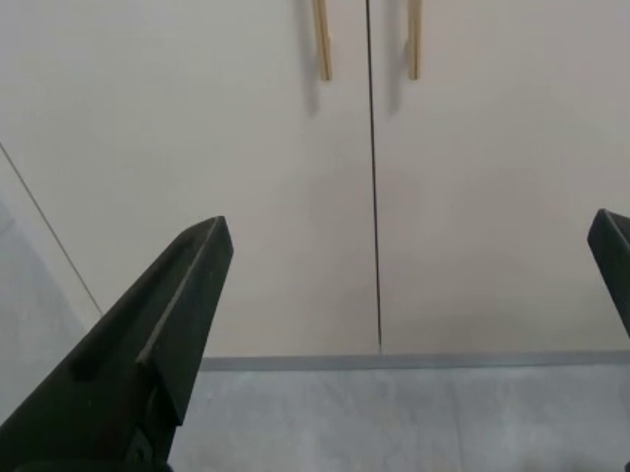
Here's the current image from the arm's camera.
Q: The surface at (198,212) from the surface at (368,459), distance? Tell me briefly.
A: Just about 436mm.
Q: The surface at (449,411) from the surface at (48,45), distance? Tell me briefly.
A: Just about 647mm.
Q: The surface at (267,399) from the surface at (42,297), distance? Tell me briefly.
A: Just about 342mm.
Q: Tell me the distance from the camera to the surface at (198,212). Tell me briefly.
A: 519mm.
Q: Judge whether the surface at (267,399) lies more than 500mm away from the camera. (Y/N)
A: Y
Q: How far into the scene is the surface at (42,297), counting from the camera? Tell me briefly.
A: Estimated at 610mm.
